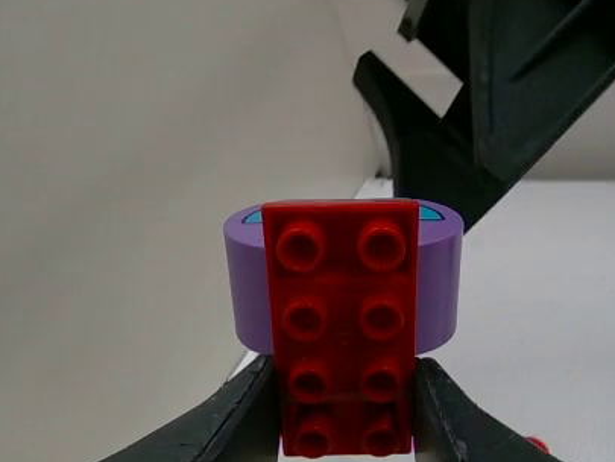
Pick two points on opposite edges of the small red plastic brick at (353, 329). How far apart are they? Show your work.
Physical size ≈ 3.1 cm
Edge pixels: (272, 329), (415, 329)
Size in the image = 415 - 272 = 143 px
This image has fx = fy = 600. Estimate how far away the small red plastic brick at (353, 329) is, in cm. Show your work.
Depth = focal length · physical size / size in the image = 600 · 3.1 / 143 = 13.0 cm
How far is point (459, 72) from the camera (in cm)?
28.5
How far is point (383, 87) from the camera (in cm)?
29.3
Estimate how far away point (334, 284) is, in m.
0.125
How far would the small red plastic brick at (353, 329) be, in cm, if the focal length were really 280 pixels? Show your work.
Depth = focal length · physical size / size in the image = 280 · 3.1 / 143 = 6.1 cm
